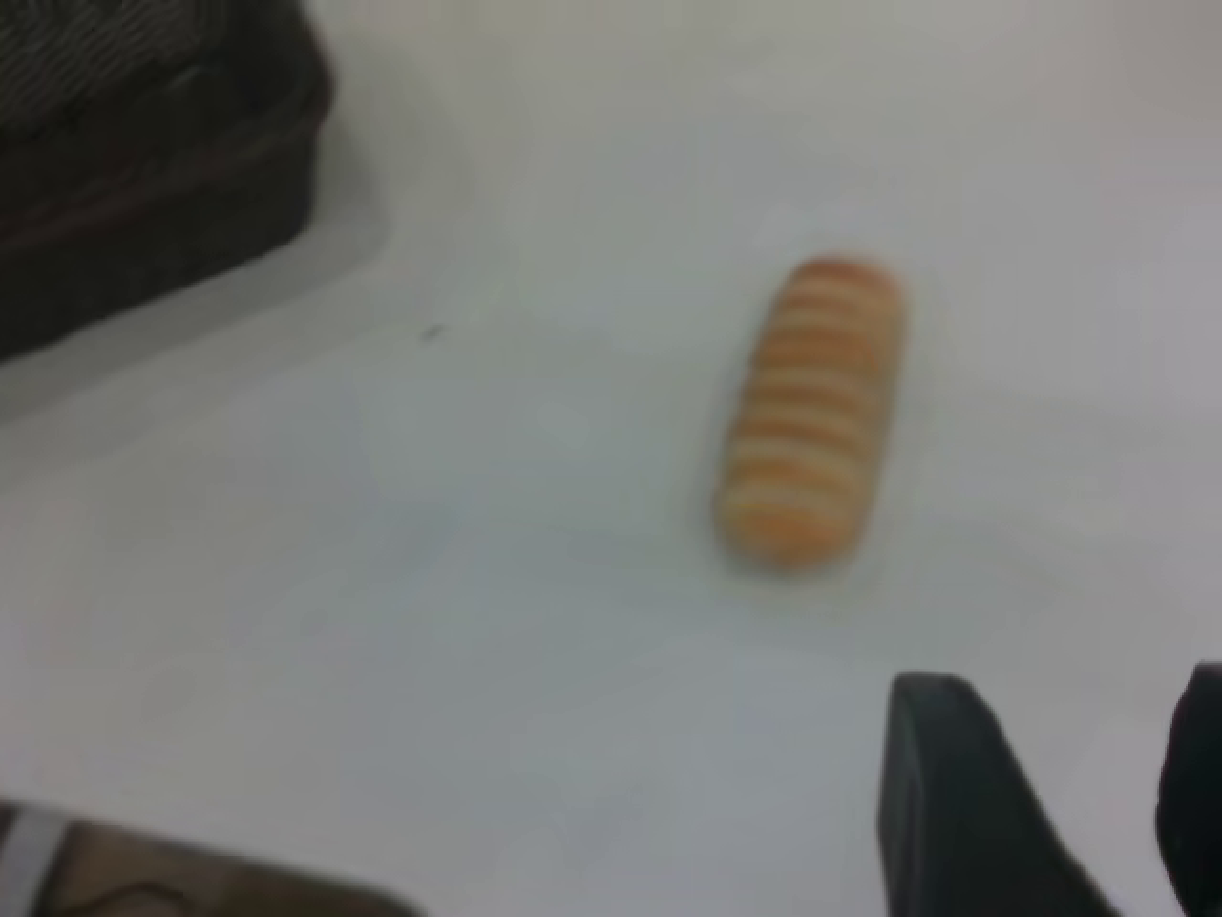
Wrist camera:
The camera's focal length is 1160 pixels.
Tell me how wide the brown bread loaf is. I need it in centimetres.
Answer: Maybe 5.7 cm.
